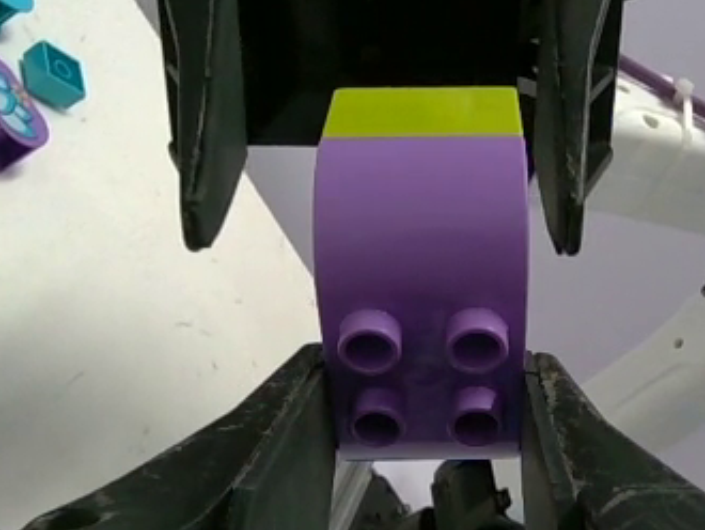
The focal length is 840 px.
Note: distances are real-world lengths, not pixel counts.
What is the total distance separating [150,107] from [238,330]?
20.1 centimetres

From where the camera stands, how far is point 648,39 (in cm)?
73.9

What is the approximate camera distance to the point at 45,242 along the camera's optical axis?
0.52m

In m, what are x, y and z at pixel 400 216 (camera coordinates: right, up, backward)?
(0.007, 0.007, -0.125)

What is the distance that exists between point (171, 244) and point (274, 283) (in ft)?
0.43

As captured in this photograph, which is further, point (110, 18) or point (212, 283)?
point (110, 18)

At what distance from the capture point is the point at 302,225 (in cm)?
86.5

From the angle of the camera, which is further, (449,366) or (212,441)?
(449,366)

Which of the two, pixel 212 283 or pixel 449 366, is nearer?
pixel 449 366

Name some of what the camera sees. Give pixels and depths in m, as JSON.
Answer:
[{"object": "lime green lego", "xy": [424, 110], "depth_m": 0.139}, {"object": "purple studded lego", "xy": [424, 266], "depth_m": 0.125}]

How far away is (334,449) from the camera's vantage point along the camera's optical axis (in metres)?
0.14

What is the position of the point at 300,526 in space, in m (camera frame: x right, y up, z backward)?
(-0.006, -0.034, -0.109)

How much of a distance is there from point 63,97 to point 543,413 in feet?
1.78

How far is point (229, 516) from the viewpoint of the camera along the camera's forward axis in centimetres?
8.0

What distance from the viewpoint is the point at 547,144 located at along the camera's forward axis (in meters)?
0.19

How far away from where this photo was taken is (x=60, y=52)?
59.5 cm

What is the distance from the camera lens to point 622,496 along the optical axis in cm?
7.9

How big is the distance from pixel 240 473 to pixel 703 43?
0.75 metres
